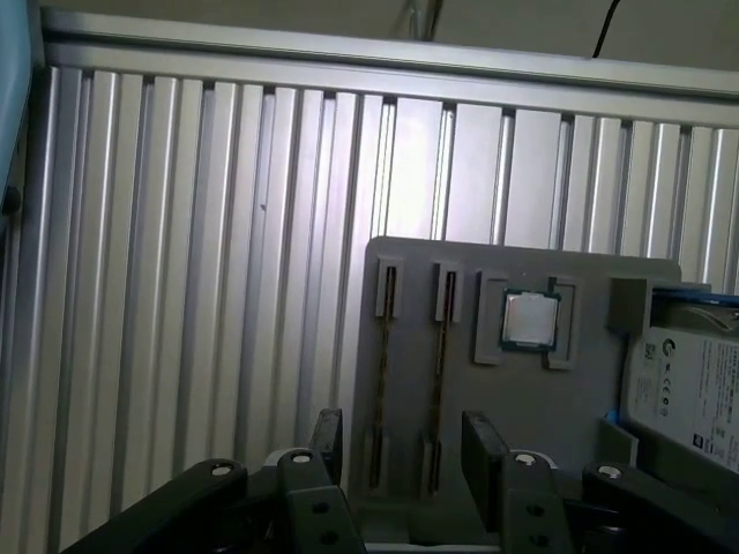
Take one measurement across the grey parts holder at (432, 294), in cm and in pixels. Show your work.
Real size ≈ 17.0 cm
Edges: (356, 386), (616, 407)
Size in the image = √((616 − 356)² + (407 − 386)²) = 261 px
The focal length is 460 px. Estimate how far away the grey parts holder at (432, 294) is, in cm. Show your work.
Depth = focal length × real size / size in the image = 460 × 17.0 / 261 = 30.0 cm
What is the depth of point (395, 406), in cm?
29.3
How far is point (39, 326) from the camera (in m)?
0.299
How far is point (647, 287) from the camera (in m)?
0.256
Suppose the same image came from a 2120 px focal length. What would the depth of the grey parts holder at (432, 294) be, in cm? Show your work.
Depth = focal length × real size / size in the image = 2120 × 17.0 / 261 = 138.1 cm
